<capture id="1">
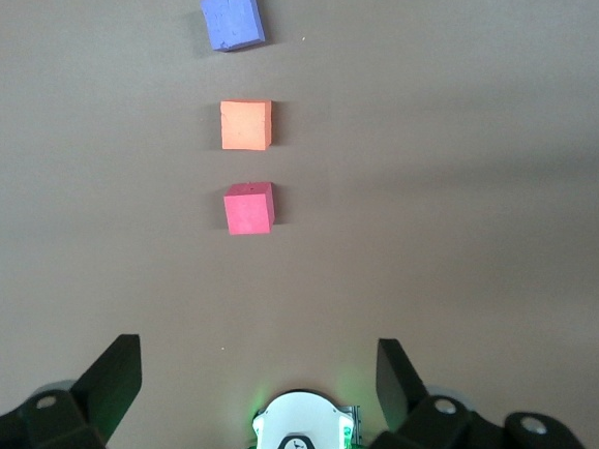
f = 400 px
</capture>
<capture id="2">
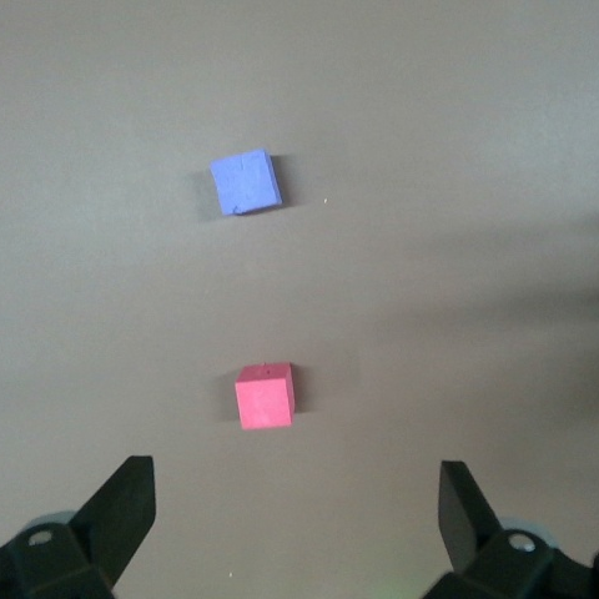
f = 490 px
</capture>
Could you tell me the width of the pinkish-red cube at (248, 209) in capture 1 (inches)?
roughly 2.7 inches
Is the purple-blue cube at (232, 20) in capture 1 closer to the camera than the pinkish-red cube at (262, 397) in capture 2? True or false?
true
